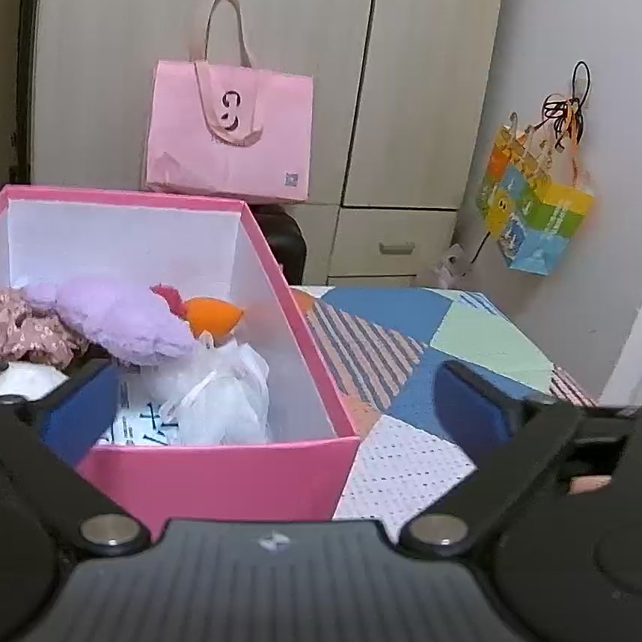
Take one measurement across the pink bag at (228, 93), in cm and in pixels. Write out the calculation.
Physical span: about 31.1 cm
Edges: (154, 85), (312, 103)
Span in pixels = sqrt((312 - 154)^2 + (103 - 85)^2) = 159 px
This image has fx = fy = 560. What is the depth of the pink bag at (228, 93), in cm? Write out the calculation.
Distance from the camera = focal length * physical span / span in pixels = 560 * 31.1 / 159 = 109.5 cm
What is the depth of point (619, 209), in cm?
85.8
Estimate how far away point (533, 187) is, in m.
0.958
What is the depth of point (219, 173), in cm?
104.1
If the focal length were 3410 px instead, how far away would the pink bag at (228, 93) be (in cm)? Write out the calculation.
Distance from the camera = focal length * physical span / span in pixels = 3410 * 31.1 / 159 = 667.0 cm
